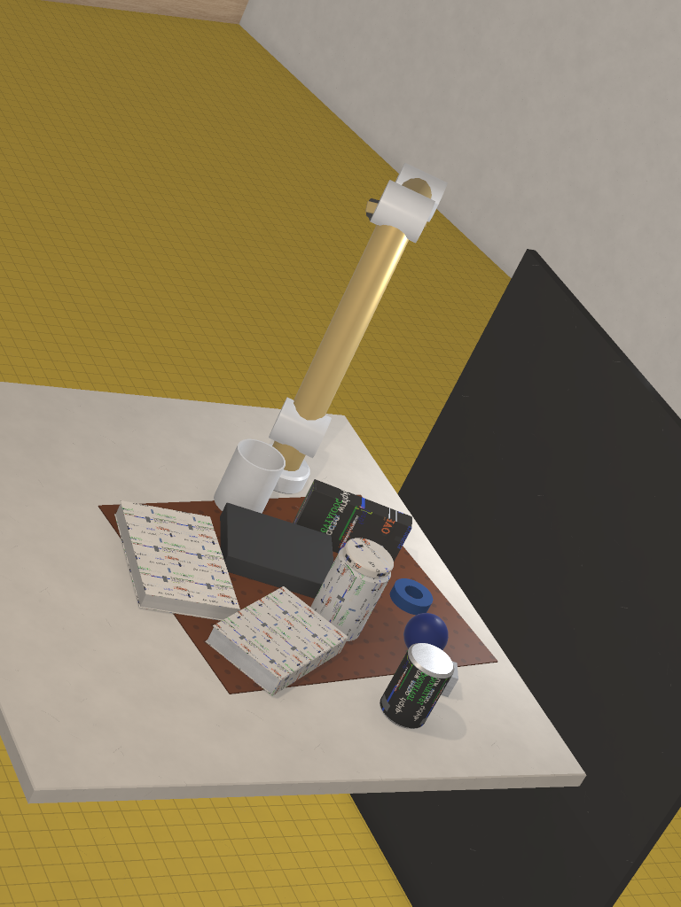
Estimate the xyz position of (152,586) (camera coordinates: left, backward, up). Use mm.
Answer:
(273, -2882, -194)

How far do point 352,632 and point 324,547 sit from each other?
19.8 cm

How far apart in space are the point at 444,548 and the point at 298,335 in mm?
1796

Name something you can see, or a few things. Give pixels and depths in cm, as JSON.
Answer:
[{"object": "jar", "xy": [354, 585], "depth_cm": 294.9}, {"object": "box", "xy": [352, 518], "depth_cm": 317.4}]

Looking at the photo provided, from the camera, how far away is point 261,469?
3121mm

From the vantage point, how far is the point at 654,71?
5.845m

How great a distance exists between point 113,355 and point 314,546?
6.098ft

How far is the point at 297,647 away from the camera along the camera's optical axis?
2.899 metres

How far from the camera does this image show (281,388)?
200.66 inches

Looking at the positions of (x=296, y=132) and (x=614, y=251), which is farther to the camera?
(x=296, y=132)

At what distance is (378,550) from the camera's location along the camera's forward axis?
9.800ft

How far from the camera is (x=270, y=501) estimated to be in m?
3.255

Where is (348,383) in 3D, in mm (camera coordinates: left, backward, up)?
(-20, -5266, 185)

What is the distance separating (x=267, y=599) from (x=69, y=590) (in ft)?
1.003

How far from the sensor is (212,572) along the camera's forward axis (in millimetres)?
2973

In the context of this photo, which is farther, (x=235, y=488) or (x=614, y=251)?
(x=614, y=251)

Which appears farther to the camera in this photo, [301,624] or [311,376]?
[311,376]

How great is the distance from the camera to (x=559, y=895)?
10.982 ft
